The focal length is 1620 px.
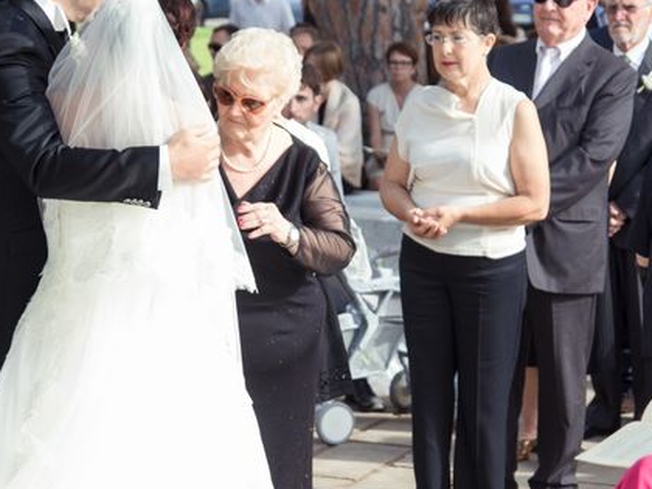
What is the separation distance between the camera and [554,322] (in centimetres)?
607

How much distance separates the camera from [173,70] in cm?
435

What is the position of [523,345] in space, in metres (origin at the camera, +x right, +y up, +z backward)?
(0.78, -0.40, -6.33)

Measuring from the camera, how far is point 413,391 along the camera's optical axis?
5727mm

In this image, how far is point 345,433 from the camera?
708 centimetres

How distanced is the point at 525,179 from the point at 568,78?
0.80 m

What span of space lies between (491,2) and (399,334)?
265 cm

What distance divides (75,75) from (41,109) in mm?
129

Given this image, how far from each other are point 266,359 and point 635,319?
115 inches

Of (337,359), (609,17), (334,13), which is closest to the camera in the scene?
(337,359)

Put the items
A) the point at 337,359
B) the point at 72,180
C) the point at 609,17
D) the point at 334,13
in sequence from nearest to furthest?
the point at 72,180, the point at 337,359, the point at 609,17, the point at 334,13

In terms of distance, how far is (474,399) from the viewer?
5563 mm

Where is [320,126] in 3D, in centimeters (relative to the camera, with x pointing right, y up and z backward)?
(-3, 68, -938)

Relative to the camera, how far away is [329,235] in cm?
491

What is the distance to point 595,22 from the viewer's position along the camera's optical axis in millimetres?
8697

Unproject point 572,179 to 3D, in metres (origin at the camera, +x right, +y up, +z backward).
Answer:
(0.91, 0.24, -5.96)

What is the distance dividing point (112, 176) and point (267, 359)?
0.99 m

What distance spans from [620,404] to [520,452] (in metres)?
0.77

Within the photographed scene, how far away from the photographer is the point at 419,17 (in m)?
11.1

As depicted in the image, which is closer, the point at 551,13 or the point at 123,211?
the point at 123,211

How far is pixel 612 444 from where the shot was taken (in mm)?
4056

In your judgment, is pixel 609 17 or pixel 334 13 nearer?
pixel 609 17

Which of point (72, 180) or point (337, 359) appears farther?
point (337, 359)
